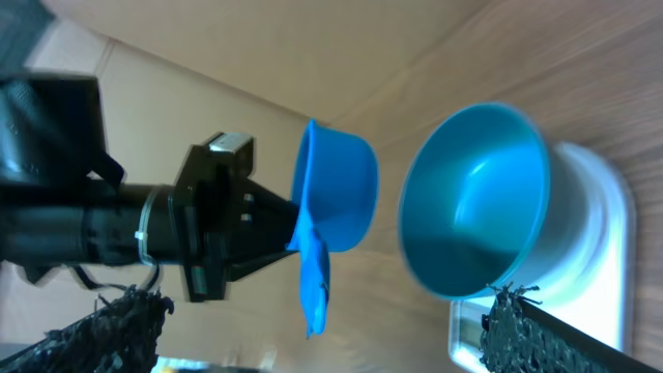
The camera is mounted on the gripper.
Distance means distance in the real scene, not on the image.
Any idea how far the spot at pixel (61,34) is from the spot at pixel (437,246)? A rough figure will do. About 107 cm, straight-line.
Any idea how far the spot at pixel (518,231) is from the spot at pixel (484,68)? A rough figure will do. About 25 cm, straight-line.
Any idea how far the spot at pixel (529,219) is from the spot at pixel (470,213)? A rough figure will do. About 6 cm, straight-line.
The spot at pixel (61,34): how much farther than the spot at pixel (529,219)? A rough figure will do. Close to 59 cm.
